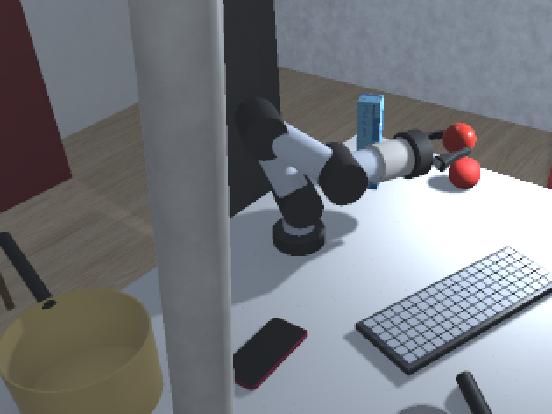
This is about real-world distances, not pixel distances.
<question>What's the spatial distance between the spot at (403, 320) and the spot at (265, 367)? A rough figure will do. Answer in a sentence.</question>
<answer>The distance from the spot at (403, 320) to the spot at (265, 367) is 235 mm.</answer>
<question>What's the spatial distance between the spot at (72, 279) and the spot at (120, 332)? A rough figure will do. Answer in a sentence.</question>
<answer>The distance from the spot at (72, 279) to the spot at (120, 332) is 1587 mm.</answer>
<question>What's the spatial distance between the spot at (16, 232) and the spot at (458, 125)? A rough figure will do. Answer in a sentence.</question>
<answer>The distance from the spot at (16, 232) to the spot at (458, 125) is 2148 mm.</answer>
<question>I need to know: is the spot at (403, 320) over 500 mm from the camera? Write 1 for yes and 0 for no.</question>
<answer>1</answer>
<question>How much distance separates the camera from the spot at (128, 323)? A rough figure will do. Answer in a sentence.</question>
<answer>The image puts the spot at (128, 323) at a depth of 982 mm.</answer>
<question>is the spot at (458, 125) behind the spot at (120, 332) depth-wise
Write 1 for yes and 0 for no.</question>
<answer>1</answer>
